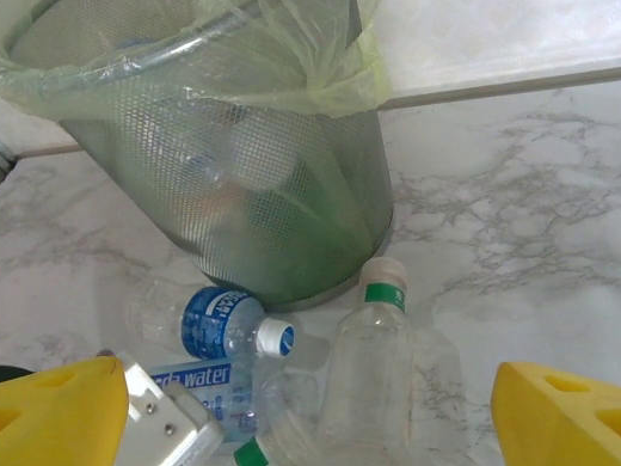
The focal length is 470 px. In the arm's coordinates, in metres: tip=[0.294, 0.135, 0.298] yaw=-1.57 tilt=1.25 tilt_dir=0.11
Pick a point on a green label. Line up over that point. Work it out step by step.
Green label: pixel (376, 292)
Spot straight below the gripper: below the picture
Gap right in the picture ≈ -0.019 m
Gap up in the picture ≈ 0.182 m
Picture right, in the arm's axes = (cos(yaw), sin(yaw)) = (cos(-1.57), sin(-1.57)) = (0.001, -1.000)
Picture up, in the arm's axes = (-sin(yaw), cos(yaw)) = (1.000, 0.001)
Move = gap right · picture right + gap up · picture up = -0.019 · (0.001, -1.000) + 0.182 · (1.000, 0.001) = (0.182, 0.019) m
Target = tip + move = (0.294, 0.135) + (0.182, 0.019) = (0.476, 0.154) m
Length of the move = √(0.182² + 0.019²) = 0.183 m
Lined up before moving (within 0.02 m)? 0.183 ≥ 0.02, so no
